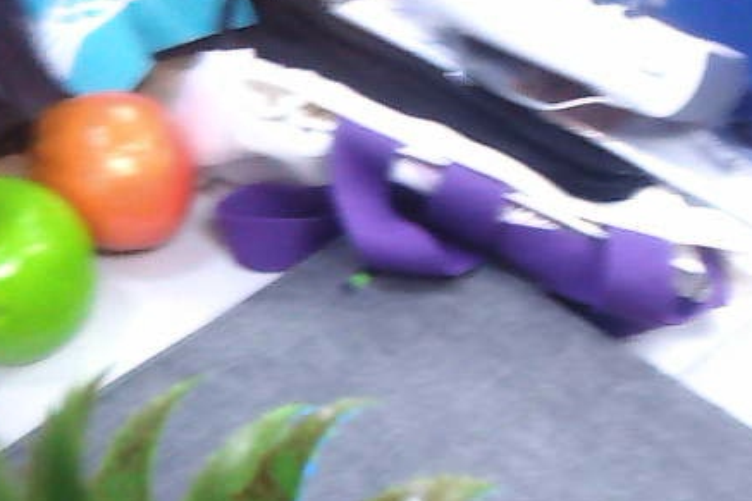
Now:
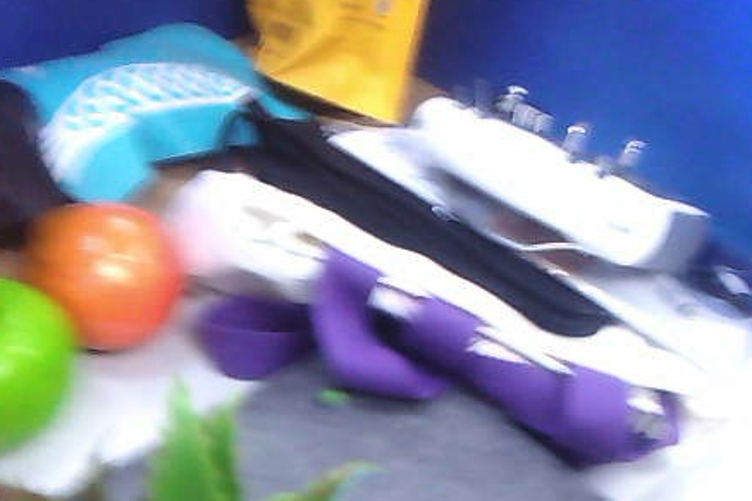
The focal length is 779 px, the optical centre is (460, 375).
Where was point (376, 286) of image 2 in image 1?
[392, 157]
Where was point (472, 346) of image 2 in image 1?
[500, 215]
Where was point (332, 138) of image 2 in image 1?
[337, 9]
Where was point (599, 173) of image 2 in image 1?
[627, 13]
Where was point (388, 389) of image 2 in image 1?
[415, 267]
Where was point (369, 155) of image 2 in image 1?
[376, 24]
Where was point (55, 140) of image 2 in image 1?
[47, 33]
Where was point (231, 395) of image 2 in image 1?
[256, 288]
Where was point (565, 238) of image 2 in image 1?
[592, 91]
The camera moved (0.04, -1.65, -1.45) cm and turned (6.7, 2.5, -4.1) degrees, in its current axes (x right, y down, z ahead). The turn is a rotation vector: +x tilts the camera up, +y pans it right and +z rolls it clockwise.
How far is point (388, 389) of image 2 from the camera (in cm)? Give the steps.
Match in image 1: (415, 267)
Lens distortion: small
With the camera's turn undone = (415, 267) rotated by (-6.7, -2.5, 4.1) degrees = (386, 354)
Disparity in y = 354 − 389 = -35 px
Pixels from centre = 354 − 375 = -21 px
Depth = (focal length × move down − pixels from centre × move ahead) / disparity = (779 × (-1.65) − (-21) × (-1.45)) / (-35) = (-1285.35 − 30.45) / (-35) = -1315.8 / (-35) = 37.6 cm
